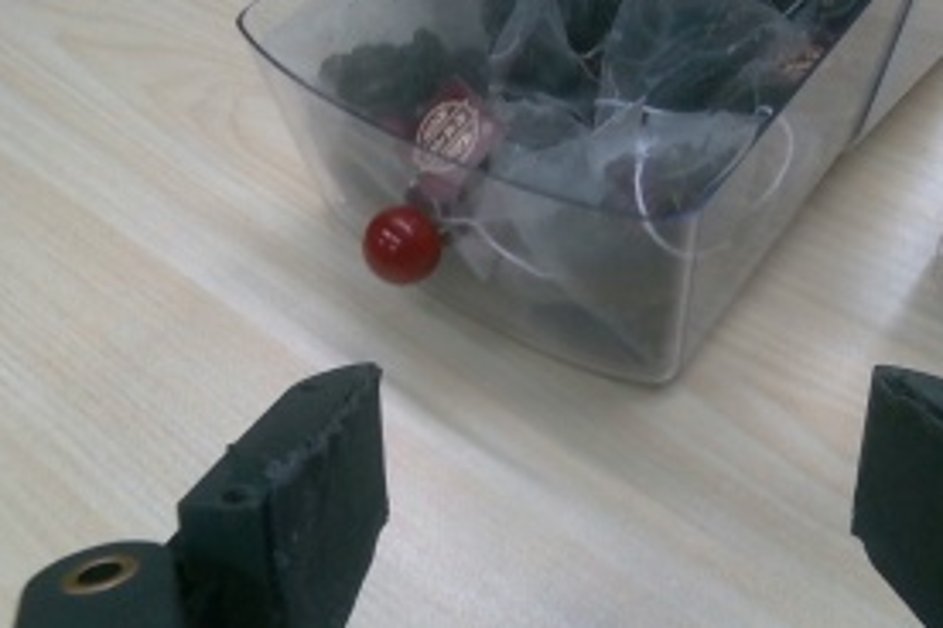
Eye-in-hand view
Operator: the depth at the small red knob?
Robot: ~0.159 m.
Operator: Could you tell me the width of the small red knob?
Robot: ~0.017 m.
